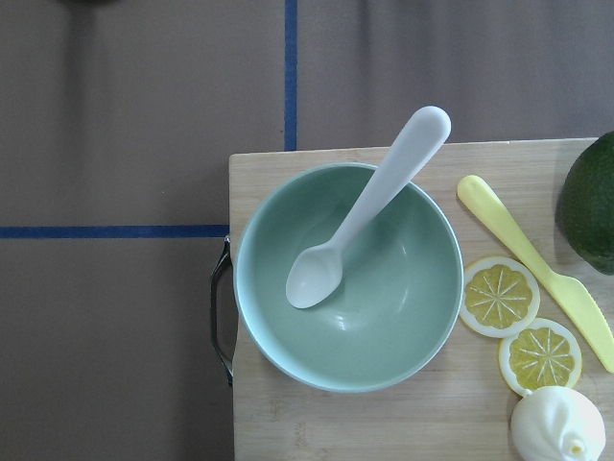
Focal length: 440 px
Report the depth value at the spot at pixel column 174, row 370. Answer in a sentence. -> The spot at pixel column 174, row 370 has a depth from the camera of 35.7 centimeters.
What is the Euclidean distance between the green bowl at pixel column 347, row 276 and the spot at pixel column 176, row 75? Answer in a sentence. -> The straight-line distance between the green bowl at pixel column 347, row 276 and the spot at pixel column 176, row 75 is 21.7 centimeters.
What's the camera depth reading for the spot at pixel column 506, row 116? Answer in a sentence. -> The spot at pixel column 506, row 116 has a depth from the camera of 34.1 centimeters.
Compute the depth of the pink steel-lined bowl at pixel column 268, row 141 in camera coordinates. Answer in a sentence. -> The camera can't see the pink steel-lined bowl from here.
